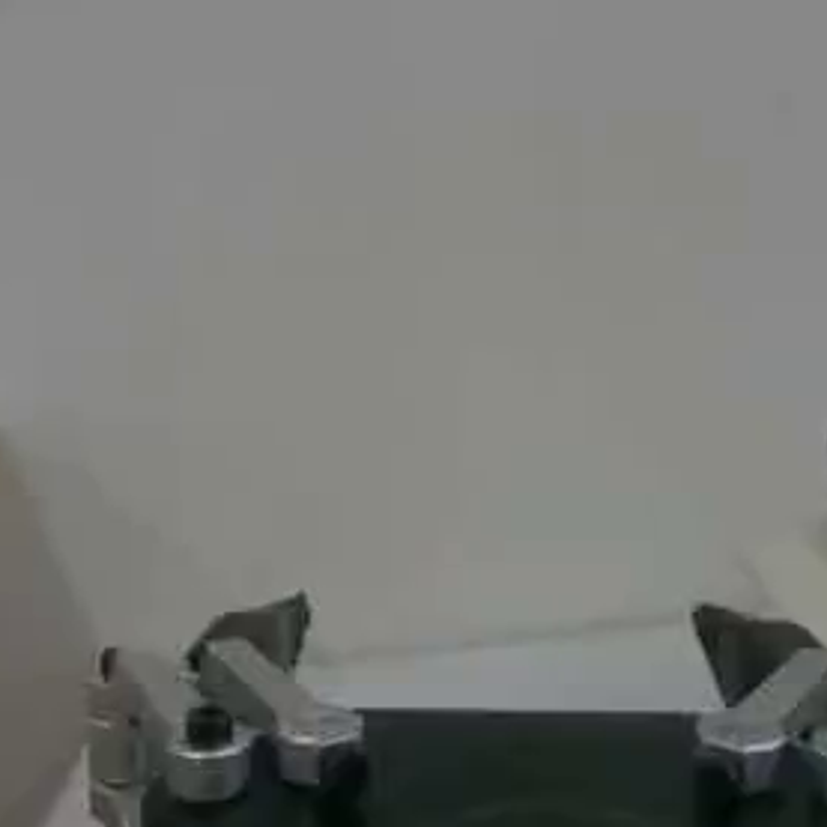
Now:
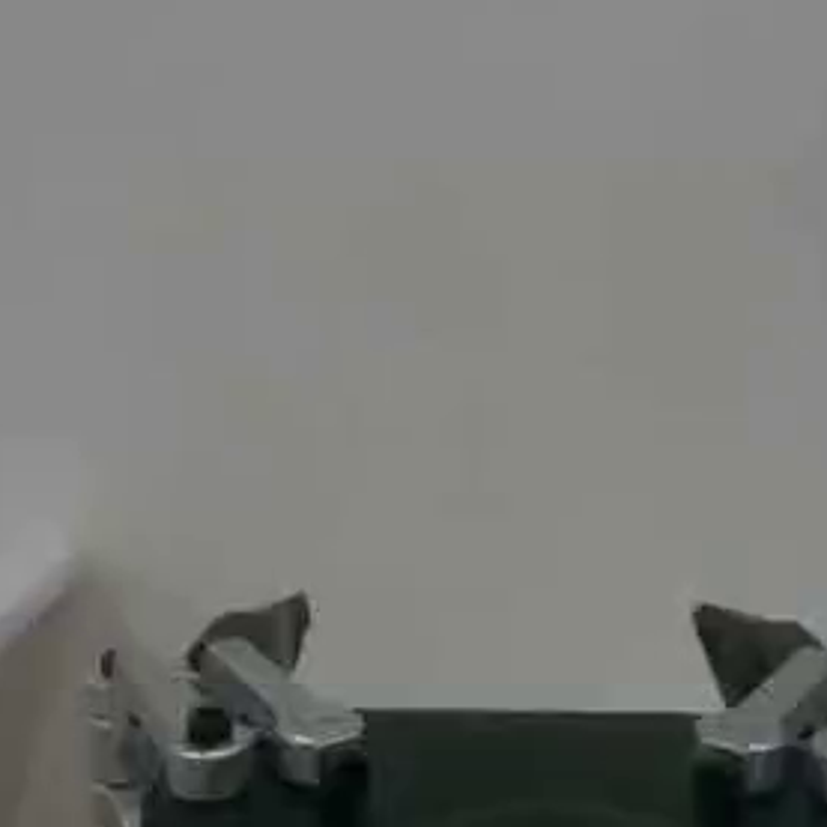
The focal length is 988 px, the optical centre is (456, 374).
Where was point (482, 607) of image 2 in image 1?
[382, 502]
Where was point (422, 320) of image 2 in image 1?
[341, 214]
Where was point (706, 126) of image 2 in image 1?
[633, 41]
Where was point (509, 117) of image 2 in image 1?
[439, 15]
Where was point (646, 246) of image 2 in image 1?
[566, 156]
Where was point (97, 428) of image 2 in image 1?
[6, 299]
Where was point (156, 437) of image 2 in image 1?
[67, 312]
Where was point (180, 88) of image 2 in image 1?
out of view
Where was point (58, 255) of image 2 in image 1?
out of view
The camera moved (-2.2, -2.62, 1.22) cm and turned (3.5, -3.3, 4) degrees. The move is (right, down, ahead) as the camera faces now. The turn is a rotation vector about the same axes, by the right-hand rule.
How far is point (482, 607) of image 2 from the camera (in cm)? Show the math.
Match in image 1: (382, 502)
Lens distortion: small
With the camera's turn undone = (382, 502) rotated by (-3.5, 3.3, -4) degrees = (450, 566)
Disparity in y = 566 - 607 = -41 px
Pixels from centre = 566 - 374 = 192 px
Depth = (focal length · move down - pixels from centre · move ahead) / disparity = (988 · (-2.62) - 192 · 1.22) / (-41) = (-2588.56 - 234.24) / (-41) = -2822.8 / (-41) = 68.8 cm
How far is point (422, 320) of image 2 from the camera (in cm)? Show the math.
Match in image 1: (341, 214)
Lens distortion: small
With the camera's turn undone = (341, 214) rotated by (-3.5, 3.3, -4) degrees = (390, 282)
Disparity in y = 282 - 320 = -38 px
Pixels from centre = 282 - 374 = -92 px
Depth = (focal length · move down - pixels from centre · move ahead) / disparity = (988 · (-2.62) - (-92) · 1.22) / (-38) = (-2588.56 - (-112.24)) / (-38) = -2476.32 / (-38) = 65.2 cm
